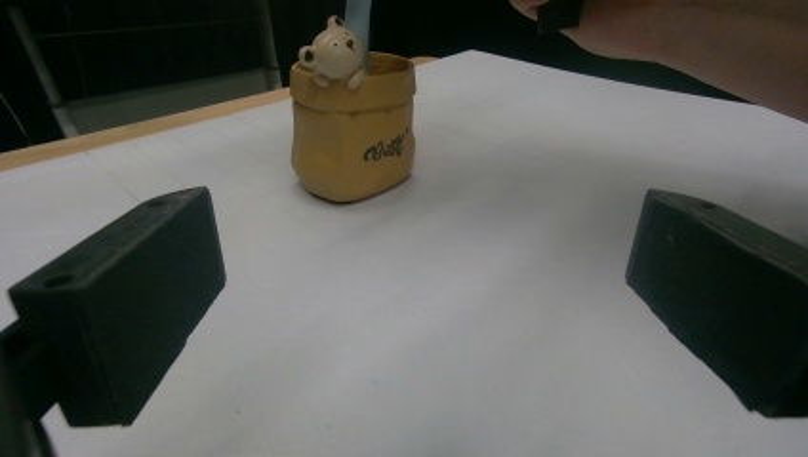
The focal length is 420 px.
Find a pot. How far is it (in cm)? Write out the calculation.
Location: (353, 128)
Edge pixels: (352, 31), (352, 200)
Size in pixels = 200 - 31 = 169 px
Physical size: about 9.7 cm
Depth = focal length * physical size / size in pixels = 420 * 9.7 / 169 = 24.1 cm
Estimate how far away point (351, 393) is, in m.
0.156
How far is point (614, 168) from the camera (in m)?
0.317
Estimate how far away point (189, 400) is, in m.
0.152
